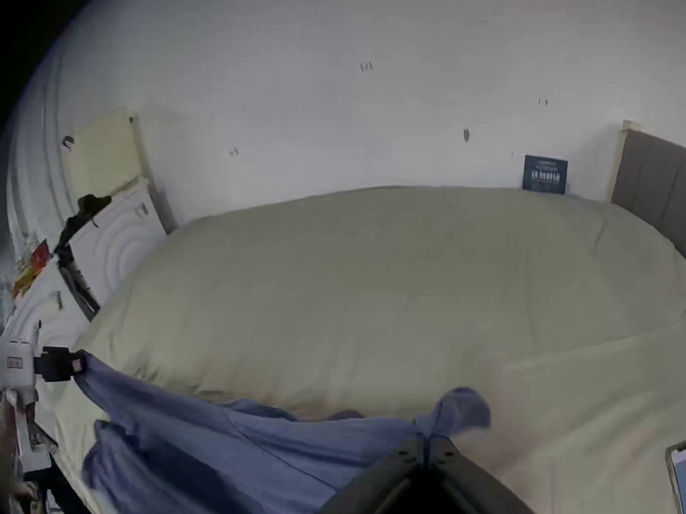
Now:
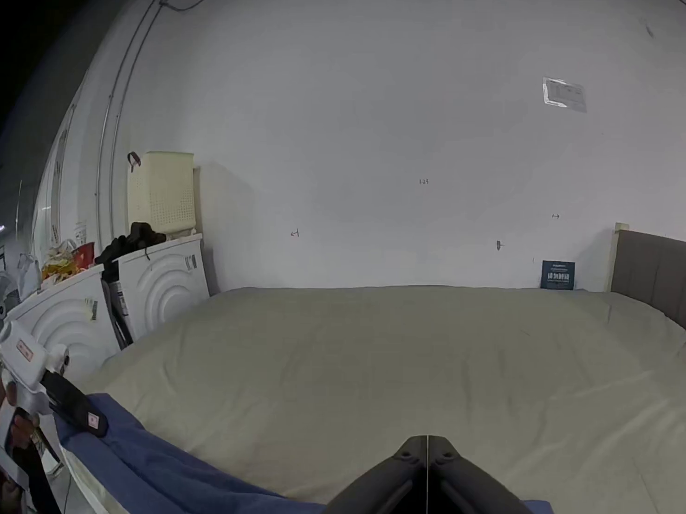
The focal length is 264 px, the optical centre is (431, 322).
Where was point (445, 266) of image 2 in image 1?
[401, 162]
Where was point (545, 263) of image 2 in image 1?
[529, 159]
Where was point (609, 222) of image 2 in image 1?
[614, 118]
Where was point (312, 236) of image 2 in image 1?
[251, 150]
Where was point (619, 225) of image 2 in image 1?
[629, 123]
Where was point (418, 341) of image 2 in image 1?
[323, 270]
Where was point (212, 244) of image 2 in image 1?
[161, 183]
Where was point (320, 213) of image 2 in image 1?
[255, 124]
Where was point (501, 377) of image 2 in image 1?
[400, 329]
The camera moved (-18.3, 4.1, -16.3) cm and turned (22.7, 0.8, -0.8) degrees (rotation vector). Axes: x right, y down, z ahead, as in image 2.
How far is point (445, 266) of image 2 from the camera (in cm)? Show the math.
Match in image 1: (401, 162)
Lens distortion: too large to triangulate
Depth ≈ 118.0 cm
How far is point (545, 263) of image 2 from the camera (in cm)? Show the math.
Match in image 1: (529, 159)
Lens distortion: too large to triangulate
Depth ≈ 115.1 cm
